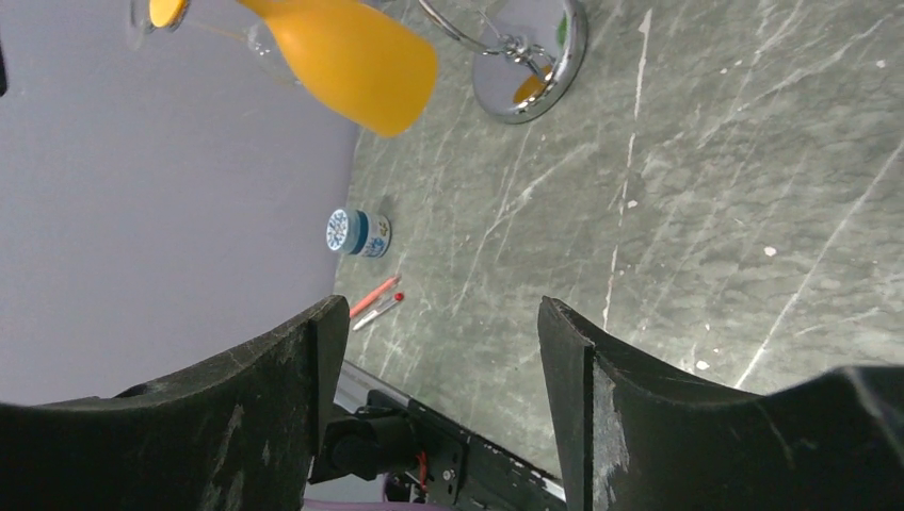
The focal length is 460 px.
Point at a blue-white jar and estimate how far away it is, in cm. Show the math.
Pixel: (359, 231)
Edges: (328, 227), (391, 238)
Size in pixels = sqrt((391 - 328)^2 + (238 - 227)^2) = 64 px
True size: about 8.9 cm
Depth = focal length * true size / size in pixels = 460 * 8.9 / 64 = 64.0 cm
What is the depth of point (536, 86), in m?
0.472
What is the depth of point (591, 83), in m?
0.445
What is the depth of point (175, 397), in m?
0.070
